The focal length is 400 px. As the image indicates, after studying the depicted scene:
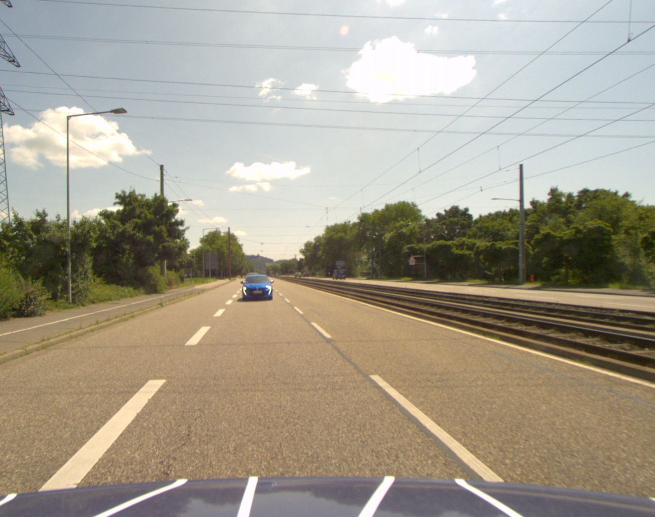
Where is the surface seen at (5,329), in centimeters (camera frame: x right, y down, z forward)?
(-948, 206, 1020)

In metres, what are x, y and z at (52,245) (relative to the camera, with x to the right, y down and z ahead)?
(-11.55, -0.59, 15.10)

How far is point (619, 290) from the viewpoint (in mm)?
30439

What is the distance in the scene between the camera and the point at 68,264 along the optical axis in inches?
610

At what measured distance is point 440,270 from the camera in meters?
62.9

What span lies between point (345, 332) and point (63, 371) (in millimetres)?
6734

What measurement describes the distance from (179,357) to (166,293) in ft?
76.2

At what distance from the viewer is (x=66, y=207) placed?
15531 mm

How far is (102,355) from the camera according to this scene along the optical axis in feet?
25.6

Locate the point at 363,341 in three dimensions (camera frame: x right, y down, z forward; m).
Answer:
(0.73, 1.93, 9.61)

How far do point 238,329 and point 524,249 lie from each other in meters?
37.2

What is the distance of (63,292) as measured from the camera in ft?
51.1

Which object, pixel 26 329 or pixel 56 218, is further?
pixel 56 218

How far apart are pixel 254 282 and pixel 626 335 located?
56.7 ft

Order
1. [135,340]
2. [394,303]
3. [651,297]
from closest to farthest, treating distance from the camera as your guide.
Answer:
[135,340] → [394,303] → [651,297]

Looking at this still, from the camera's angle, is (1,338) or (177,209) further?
(177,209)

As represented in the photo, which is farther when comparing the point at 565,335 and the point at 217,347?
the point at 565,335

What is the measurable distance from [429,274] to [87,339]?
2537 inches

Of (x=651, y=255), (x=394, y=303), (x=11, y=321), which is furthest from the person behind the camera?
(x=651, y=255)

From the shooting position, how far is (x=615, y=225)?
37436 millimetres

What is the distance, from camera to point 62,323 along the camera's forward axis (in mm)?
11761

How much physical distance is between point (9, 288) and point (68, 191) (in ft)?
19.3

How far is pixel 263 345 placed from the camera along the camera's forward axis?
8917mm
